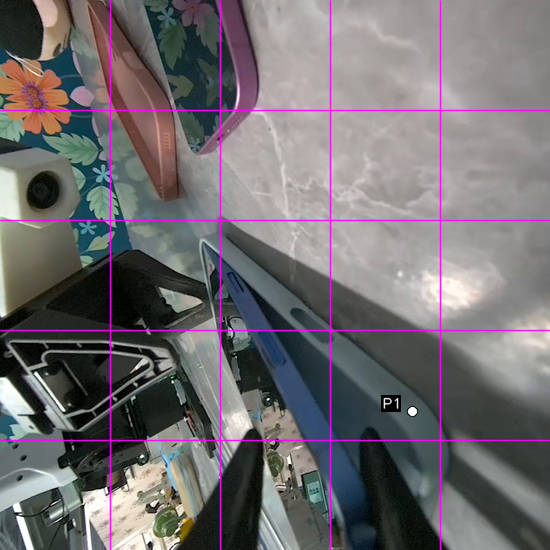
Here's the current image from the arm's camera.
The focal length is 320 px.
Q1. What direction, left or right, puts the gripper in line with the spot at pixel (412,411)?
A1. right

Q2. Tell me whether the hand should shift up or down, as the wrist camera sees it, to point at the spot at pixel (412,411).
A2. up

